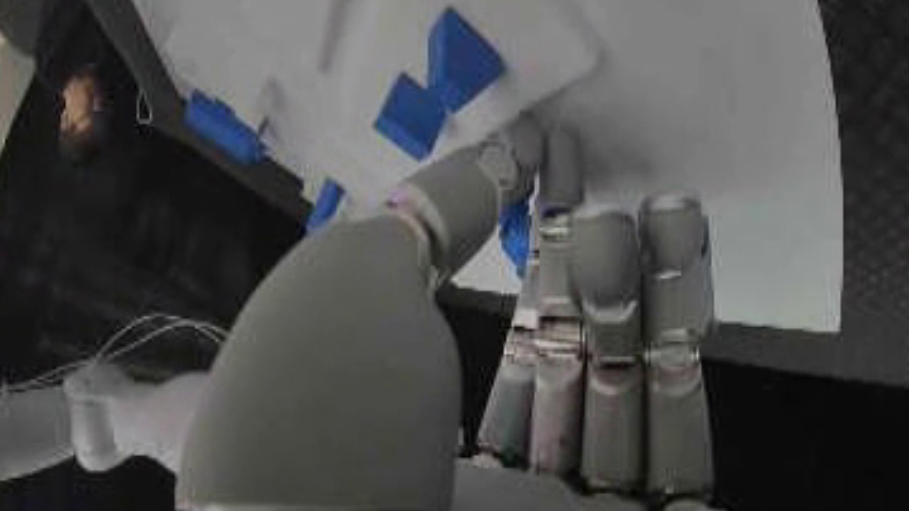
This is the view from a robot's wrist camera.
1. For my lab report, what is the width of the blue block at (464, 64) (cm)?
1.8
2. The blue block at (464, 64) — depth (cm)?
8.5
